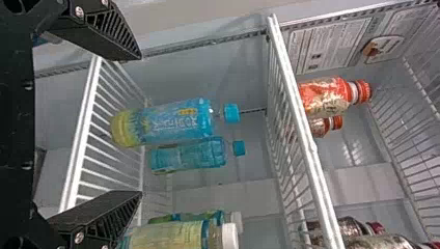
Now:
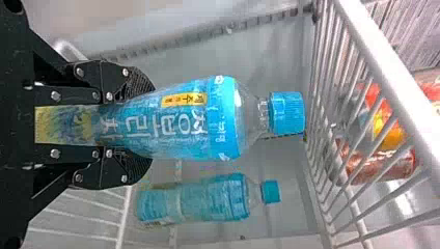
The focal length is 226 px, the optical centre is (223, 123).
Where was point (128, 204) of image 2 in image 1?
[143, 159]
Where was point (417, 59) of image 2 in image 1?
[336, 61]
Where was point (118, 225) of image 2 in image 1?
[139, 171]
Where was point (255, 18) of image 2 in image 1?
[230, 36]
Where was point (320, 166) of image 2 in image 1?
[273, 132]
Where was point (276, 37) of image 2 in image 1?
[244, 47]
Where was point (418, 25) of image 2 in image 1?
[331, 42]
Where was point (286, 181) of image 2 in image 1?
[252, 144]
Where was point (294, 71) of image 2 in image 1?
[256, 67]
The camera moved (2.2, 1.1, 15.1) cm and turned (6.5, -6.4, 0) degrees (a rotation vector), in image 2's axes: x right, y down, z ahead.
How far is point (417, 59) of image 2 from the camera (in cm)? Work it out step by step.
In image 1: (336, 61)
Lens distortion: small
Corrected for the turn = (336, 61) rotated by (-6.5, 6.4, 0) degrees = (366, 85)
Disparity in x = 366 - 417 = -51 px
Pixels from centre = 366 - 223 = 143 px
Depth = (focal length × move right - pixels from centre × move ahead) / disparity = (226 × 2.2 - 143 × 15.1) / (-51) = (497.2 - 2159.3) / (-51) = -1662.1 / (-51) = 32.6 cm
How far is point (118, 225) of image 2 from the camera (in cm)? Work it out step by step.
In image 1: (139, 171)
Lens distortion: small
Corrected for the turn = (139, 171) rotated by (-6.5, 6.4, 0) degrees = (165, 196)
Disparity in x = 165 - 118 = 47 px
Pixels from centre = 165 - 223 = -58 px
Depth = (focal length × move right - pixels from centre × move ahead) / disparity = (226 × 2.2 - (-58) × 15.1) / 47 = (497.2 - (-875.8)) / 47 = 1373 / 47 = 29.2 cm
